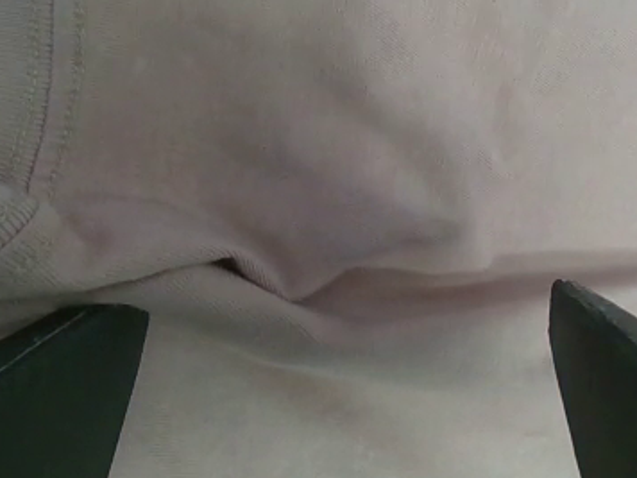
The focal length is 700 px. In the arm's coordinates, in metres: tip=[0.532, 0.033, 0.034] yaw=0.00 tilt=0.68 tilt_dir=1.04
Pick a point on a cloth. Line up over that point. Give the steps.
Cloth: pixel (321, 47)
Where the gripper would land: (323, 269)
Gap right in the image ≈ 0.001 m
Gap up in the image ≈ 0.050 m
Image right, in the arm's axes = (cos(yaw), sin(yaw)) = (cos(0.00), sin(0.00)) = (1.000, 0.000)
Image up, in the arm's axes = (-sin(yaw), cos(yaw)) = (0.000, 1.000)
Move = gap right * image right + gap up * image up = 0.001 * (1.000, 0.000) + 0.050 * (0.000, 1.000) = (0.001, 0.050) m
Goal = tip + move = (0.532, 0.033) + (0.001, 0.050) = (0.533, 0.083) m
Distance to move = sqrt(0.001^2 + 0.050^2) = 0.050 m
Lined up before the move (within 0.02 m)? 0.050 >= 0.02, so no
